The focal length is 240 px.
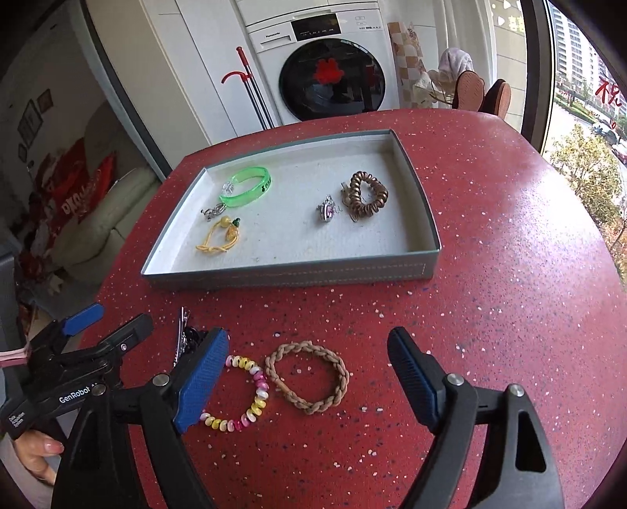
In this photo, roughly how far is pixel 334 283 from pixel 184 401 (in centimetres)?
14.9

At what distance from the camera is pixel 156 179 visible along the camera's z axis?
1.025m

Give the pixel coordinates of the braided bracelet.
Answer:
(308,378)

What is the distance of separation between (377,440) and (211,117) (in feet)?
4.020

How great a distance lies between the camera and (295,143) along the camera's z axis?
1.000ft

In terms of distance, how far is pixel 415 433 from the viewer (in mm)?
117

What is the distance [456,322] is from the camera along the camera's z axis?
152mm

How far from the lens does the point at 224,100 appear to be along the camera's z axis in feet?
3.181

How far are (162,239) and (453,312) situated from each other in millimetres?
316

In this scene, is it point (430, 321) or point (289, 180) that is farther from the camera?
point (289, 180)

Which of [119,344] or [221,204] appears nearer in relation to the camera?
[119,344]

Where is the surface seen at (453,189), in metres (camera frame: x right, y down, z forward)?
(0.167, -0.089, 0.227)

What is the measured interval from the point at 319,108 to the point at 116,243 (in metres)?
1.143

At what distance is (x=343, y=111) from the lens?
0.995 m

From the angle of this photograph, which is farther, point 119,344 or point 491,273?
point 491,273

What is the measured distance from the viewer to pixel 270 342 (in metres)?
0.183

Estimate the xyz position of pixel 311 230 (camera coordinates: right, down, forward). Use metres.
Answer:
(0.004, -0.036, 0.237)

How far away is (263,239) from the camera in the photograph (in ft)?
0.814
